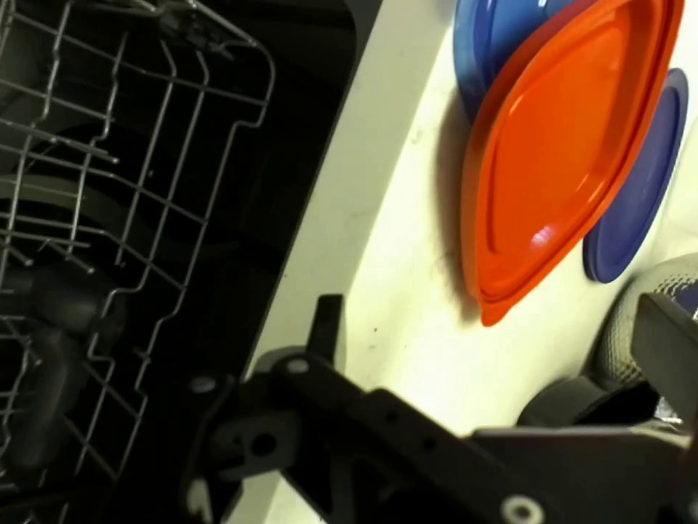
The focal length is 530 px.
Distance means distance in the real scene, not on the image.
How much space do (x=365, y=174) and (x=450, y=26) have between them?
0.213 ft

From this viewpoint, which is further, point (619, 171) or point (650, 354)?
point (619, 171)

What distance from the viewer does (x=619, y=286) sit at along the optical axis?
537 mm

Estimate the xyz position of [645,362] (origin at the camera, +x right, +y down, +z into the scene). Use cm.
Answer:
(8.6, 2.9, 14.8)

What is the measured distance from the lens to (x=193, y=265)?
42.9cm

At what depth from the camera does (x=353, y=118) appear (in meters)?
0.223

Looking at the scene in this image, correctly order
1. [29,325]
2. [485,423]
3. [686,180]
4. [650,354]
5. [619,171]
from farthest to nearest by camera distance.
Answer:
[686,180] > [29,325] > [485,423] > [619,171] > [650,354]

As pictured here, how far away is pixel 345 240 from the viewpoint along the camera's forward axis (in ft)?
0.715

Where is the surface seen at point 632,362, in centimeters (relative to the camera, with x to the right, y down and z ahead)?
(27.0, 9.6, 48.7)

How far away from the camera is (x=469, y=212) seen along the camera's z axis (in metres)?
0.221

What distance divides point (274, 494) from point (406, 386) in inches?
3.55

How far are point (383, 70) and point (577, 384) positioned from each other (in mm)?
362

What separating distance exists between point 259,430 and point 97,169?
1.468 ft

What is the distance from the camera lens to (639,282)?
0.540m

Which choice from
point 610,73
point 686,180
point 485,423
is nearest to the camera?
point 610,73

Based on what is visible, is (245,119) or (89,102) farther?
(89,102)

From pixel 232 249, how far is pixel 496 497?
369 millimetres

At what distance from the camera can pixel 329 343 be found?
132 mm

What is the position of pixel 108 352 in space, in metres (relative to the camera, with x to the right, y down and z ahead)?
(-0.201, 0.076, 0.467)

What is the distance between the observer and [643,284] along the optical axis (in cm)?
52.6

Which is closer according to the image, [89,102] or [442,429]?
[442,429]

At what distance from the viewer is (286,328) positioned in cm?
23.1

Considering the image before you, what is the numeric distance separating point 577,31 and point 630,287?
406 mm
